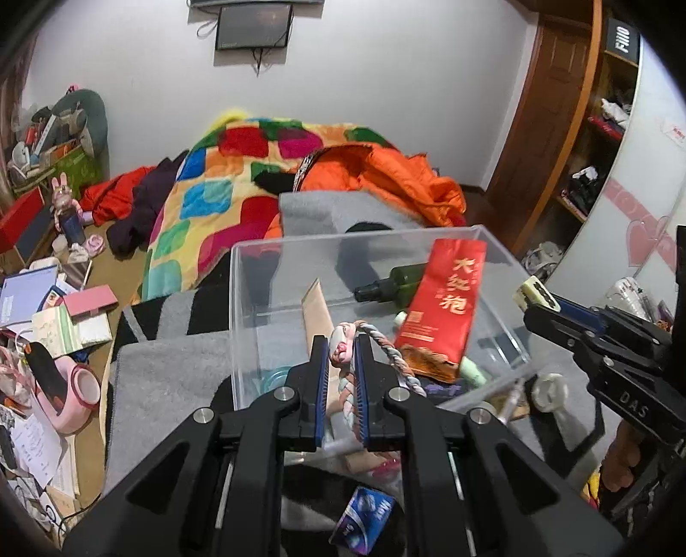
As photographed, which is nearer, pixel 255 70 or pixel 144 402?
pixel 144 402

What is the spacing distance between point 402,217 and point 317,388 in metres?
0.443

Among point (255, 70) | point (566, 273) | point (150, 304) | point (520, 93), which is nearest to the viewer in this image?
point (150, 304)

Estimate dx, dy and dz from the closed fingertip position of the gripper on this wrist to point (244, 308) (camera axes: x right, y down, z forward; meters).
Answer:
(-0.073, -0.011, 0.054)

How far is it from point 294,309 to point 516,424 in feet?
0.800

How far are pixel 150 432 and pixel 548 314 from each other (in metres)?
0.295

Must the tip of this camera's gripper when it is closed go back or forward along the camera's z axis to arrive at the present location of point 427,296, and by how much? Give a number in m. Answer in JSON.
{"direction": "forward", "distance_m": 0.091}

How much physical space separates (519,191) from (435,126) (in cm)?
89.7

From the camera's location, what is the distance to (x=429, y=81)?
4.593 ft

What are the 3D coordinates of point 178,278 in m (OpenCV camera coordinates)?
(-0.289, 0.003, 0.397)

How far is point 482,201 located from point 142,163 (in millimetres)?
2827

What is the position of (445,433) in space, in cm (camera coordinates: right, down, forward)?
(2.9, 4.5, 6.2)

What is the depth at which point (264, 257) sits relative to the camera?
210mm

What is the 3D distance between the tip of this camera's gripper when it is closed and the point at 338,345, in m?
0.003

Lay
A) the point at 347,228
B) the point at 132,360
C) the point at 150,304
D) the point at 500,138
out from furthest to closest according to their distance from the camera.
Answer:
the point at 500,138, the point at 347,228, the point at 150,304, the point at 132,360

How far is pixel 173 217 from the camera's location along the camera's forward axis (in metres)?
0.502

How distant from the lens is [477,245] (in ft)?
0.735

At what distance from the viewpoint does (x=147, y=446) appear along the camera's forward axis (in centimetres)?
12.7

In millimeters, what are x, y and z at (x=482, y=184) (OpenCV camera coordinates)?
(1381, -918, 2231)

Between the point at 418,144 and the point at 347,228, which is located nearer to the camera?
the point at 347,228

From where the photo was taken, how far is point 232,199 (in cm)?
55.2

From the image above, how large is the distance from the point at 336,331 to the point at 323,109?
169.9cm

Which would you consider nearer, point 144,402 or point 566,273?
point 144,402

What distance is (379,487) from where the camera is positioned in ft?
0.452

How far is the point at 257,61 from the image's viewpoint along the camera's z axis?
107.0 centimetres

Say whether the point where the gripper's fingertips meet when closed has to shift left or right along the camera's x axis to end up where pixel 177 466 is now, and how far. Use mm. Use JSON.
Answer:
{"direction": "left", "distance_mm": 43}

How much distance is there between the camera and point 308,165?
0.537 m
